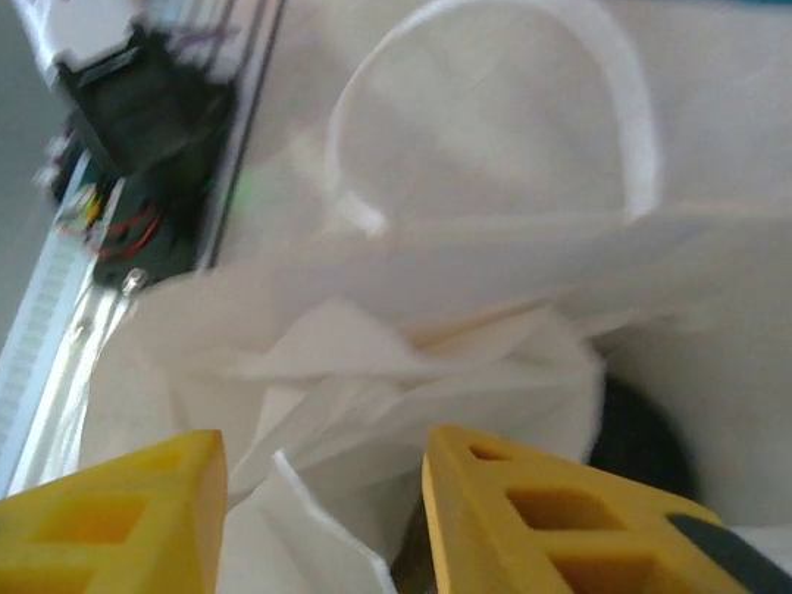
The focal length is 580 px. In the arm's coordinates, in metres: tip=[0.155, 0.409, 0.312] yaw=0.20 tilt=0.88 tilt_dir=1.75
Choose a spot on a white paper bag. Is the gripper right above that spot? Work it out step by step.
White paper bag: at (440, 315)
Going straight down, the gripper lands at: (313, 494)
Error right in the image ≈ 0.038 m
Error up in the image ≈ 0.046 m
Image right, in the arm's axes = (cos(yaw), sin(yaw)) = (cos(0.20), sin(0.20)) = (0.980, 0.199)
Image up, in the arm's axes = (-sin(yaw), cos(yaw)) = (-0.199, 0.980)
Move = error right · image right + error up · image up = 0.038 · (0.980, 0.199) + 0.046 · (-0.199, 0.980) = (0.028, 0.053) m
Target = tip + move = (0.155, 0.409) + (0.028, 0.053) = (0.183, 0.462) m
Length of the move = √(0.028² + 0.053²) = 0.060 m
Lined up (within 0.02 m)? 0.060 ≥ 0.02, so no
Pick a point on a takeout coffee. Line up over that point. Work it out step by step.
Takeout coffee: at (641, 447)
Going straight down, the gripper lands at: (313, 494)
Error right in the image ≈ 0.139 m
Error up in the image ≈ 0.015 m
Image right, in the arm's axes = (cos(yaw), sin(yaw)) = (cos(0.20), sin(0.20)) = (0.980, 0.199)
Image up, in the arm's axes = (-sin(yaw), cos(yaw)) = (-0.199, 0.980)
Move = error right · image right + error up · image up = 0.139 · (0.980, 0.199) + 0.015 · (-0.199, 0.980) = (0.133, 0.042) m
Target = tip + move = (0.155, 0.409) + (0.133, 0.042) = (0.288, 0.451) m
Length of the move = √(0.133² + 0.042²) = 0.139 m
Lined up before moving (within 0.02 m)? 0.139 ≥ 0.02, so no
